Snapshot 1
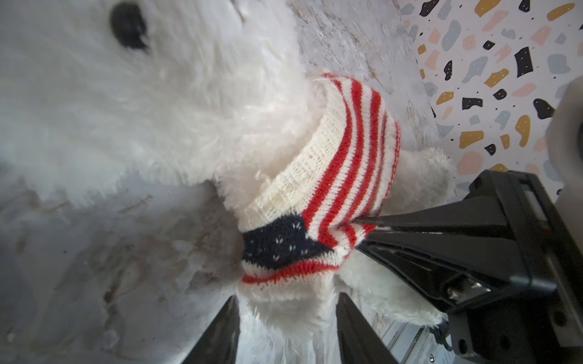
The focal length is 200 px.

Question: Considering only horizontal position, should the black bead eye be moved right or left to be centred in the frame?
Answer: right

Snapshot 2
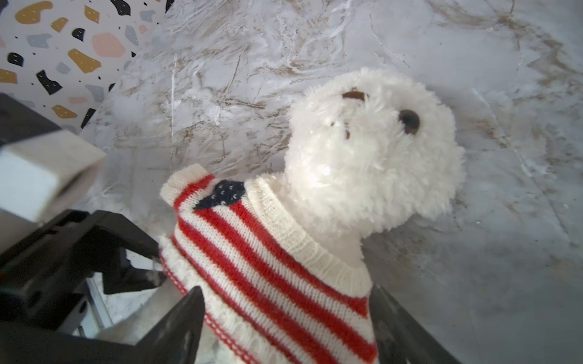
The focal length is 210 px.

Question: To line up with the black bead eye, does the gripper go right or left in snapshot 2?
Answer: right

